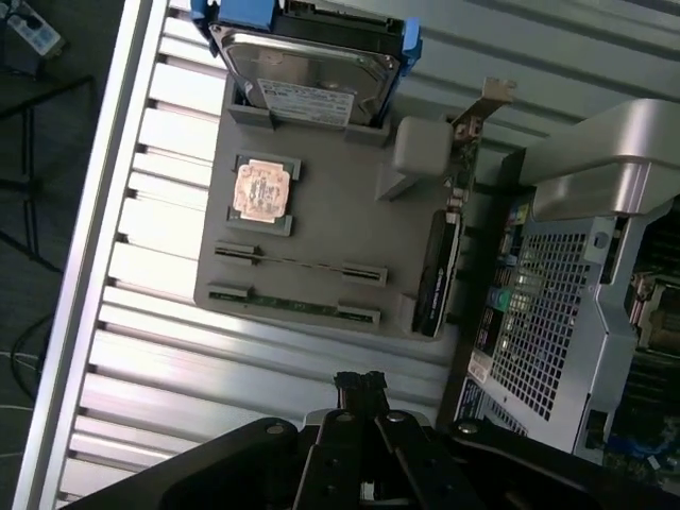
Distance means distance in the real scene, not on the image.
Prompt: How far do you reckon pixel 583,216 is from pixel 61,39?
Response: 143.1 cm

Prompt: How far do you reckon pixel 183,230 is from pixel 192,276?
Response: 4.2 cm

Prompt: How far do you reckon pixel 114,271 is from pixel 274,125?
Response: 19.0 cm

